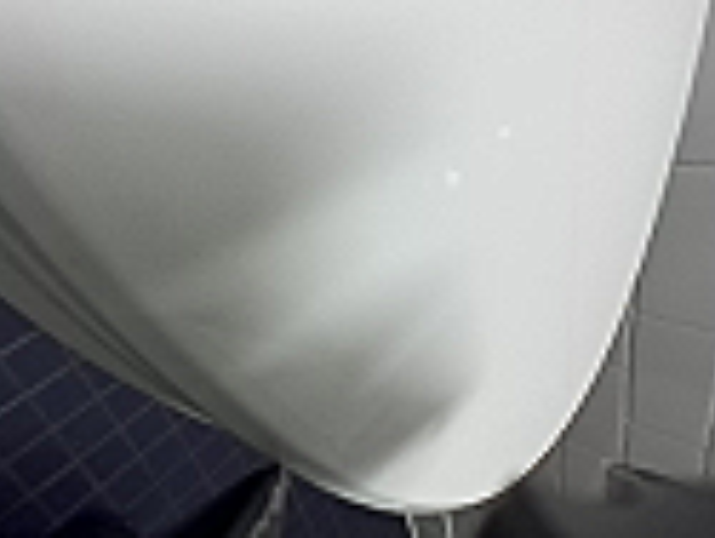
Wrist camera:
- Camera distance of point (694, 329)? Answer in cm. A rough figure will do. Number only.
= 48
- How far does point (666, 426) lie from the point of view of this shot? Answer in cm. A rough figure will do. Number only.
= 55
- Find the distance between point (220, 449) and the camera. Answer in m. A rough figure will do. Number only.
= 0.69
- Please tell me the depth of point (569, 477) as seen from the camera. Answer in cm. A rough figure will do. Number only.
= 69
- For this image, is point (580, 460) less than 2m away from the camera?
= yes
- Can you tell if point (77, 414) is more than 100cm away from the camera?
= no
